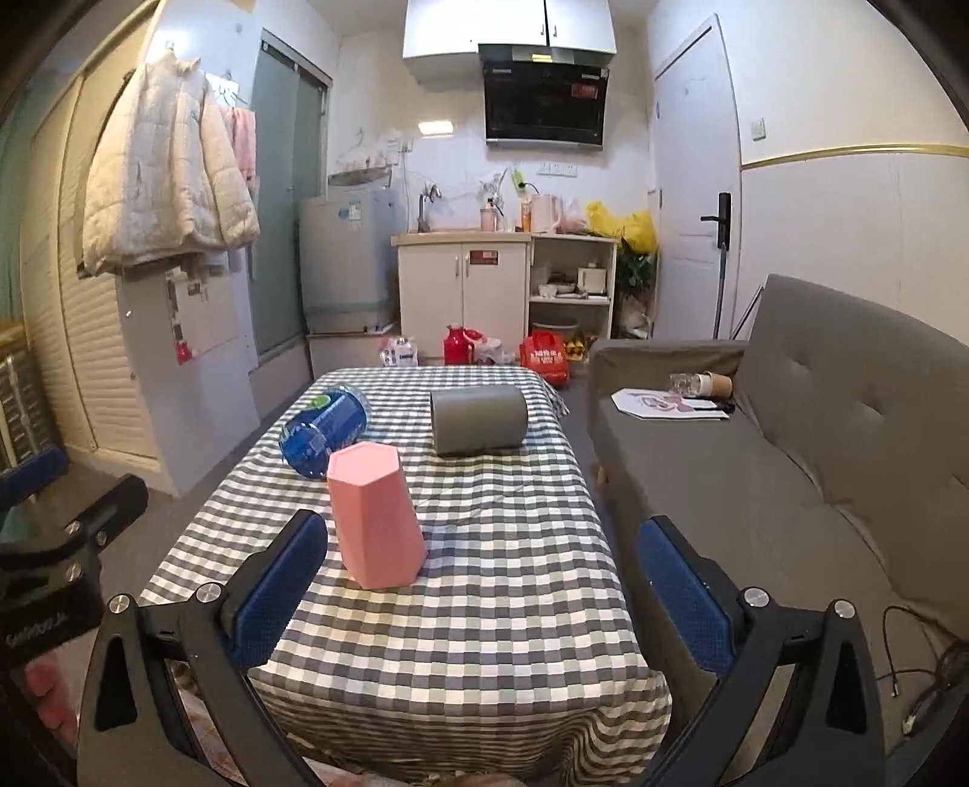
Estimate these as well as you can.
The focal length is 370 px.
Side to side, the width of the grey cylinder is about 7.2 cm.
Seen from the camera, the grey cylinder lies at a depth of 39.1 cm.
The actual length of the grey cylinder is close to 10.2 cm.
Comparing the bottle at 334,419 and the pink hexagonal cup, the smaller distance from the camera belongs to the pink hexagonal cup.
